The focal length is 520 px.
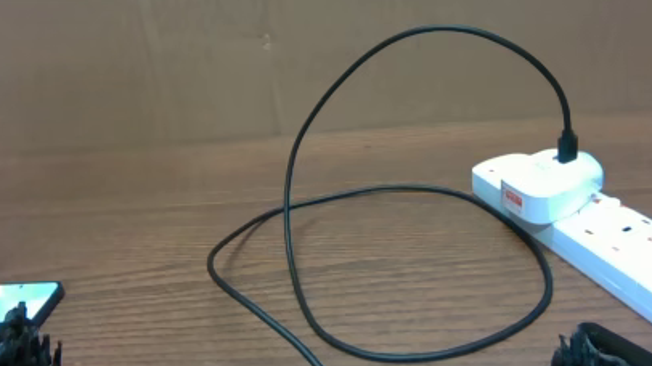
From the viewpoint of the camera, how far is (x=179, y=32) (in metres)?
0.61

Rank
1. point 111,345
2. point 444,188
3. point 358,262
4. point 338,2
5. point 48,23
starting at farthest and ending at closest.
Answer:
1. point 48,23
2. point 338,2
3. point 444,188
4. point 358,262
5. point 111,345

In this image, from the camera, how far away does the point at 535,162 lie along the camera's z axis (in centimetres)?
39.3

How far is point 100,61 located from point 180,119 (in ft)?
0.40

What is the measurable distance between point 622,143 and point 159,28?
0.52 meters

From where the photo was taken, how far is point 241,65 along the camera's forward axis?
0.62 metres

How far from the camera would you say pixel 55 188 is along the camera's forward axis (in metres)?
0.61

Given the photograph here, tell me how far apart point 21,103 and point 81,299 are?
402 millimetres

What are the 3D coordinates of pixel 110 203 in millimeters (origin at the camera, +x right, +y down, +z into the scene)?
(-233, 21, 558)

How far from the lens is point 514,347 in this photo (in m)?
0.32

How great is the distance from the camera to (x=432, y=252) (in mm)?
411

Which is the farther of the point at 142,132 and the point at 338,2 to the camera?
the point at 142,132

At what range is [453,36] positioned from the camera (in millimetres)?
574

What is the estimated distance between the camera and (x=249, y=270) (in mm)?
421

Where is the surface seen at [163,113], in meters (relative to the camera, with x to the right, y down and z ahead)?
(-0.211, -0.091, 0.667)

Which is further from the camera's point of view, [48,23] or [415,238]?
[48,23]

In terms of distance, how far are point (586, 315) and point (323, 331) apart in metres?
0.17

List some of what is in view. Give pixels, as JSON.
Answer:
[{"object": "charger", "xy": [445, 28]}]
